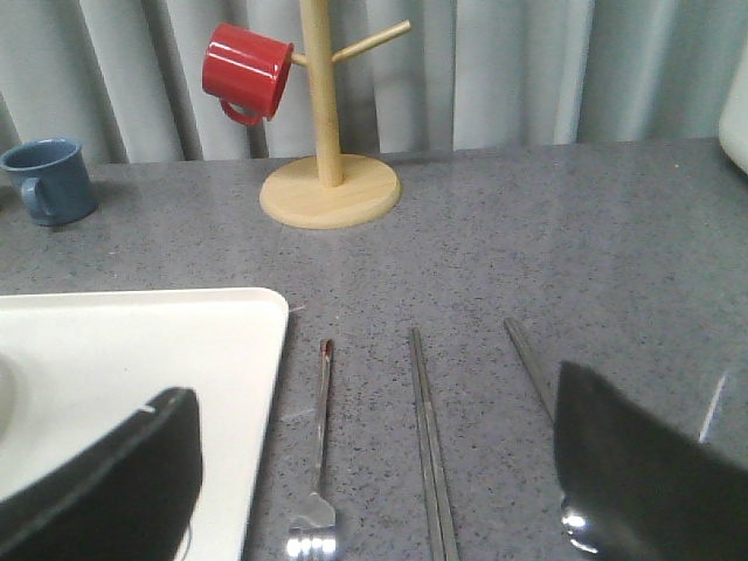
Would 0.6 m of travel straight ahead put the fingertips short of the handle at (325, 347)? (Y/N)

N

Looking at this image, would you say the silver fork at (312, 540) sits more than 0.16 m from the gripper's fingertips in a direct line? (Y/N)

Y

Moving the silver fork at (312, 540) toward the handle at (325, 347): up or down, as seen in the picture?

Up

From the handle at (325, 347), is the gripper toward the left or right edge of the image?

Right

